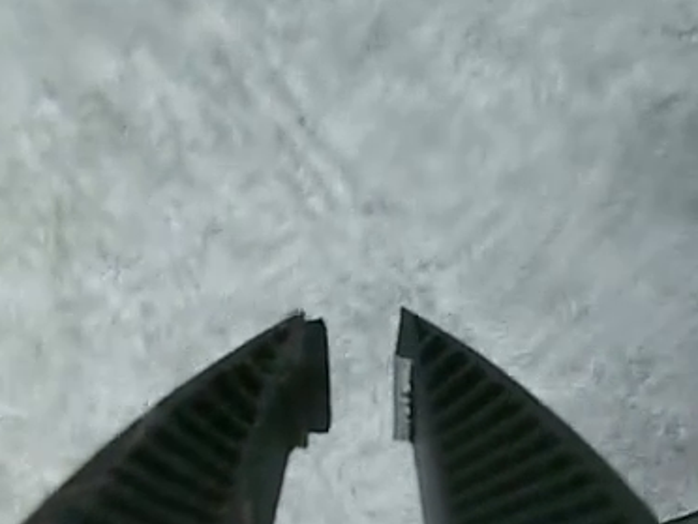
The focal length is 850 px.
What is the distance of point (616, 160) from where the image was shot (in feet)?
0.629

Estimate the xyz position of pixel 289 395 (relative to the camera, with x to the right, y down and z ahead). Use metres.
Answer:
(-0.008, 0.019, 0.122)

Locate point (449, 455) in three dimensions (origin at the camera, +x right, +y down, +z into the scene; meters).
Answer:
(0.012, 0.023, 0.103)

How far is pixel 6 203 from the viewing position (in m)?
0.214

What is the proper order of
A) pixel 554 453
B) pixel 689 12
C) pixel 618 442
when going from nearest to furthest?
pixel 554 453 < pixel 689 12 < pixel 618 442

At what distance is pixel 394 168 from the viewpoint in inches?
7.80

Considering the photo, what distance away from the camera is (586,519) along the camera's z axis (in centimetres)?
9.1

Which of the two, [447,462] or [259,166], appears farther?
[259,166]

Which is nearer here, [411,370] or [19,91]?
[411,370]

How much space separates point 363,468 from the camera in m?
0.243

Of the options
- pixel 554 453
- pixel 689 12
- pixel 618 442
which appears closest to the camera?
pixel 554 453

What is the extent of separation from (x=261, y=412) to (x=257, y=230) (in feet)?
0.335

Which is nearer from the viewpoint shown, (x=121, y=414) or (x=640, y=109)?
(x=640, y=109)

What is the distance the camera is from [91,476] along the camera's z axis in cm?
9.8

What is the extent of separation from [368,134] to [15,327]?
110 millimetres

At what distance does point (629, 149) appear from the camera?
0.190 meters

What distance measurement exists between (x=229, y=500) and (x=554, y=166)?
124 millimetres

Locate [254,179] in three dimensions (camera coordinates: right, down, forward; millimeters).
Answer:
(-23, -20, 203)

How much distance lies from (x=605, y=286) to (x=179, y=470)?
0.446 ft

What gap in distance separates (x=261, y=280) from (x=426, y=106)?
62 millimetres

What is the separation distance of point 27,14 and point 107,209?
0.160 feet

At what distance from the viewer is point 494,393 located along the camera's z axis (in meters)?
0.113

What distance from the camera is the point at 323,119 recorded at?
0.636ft
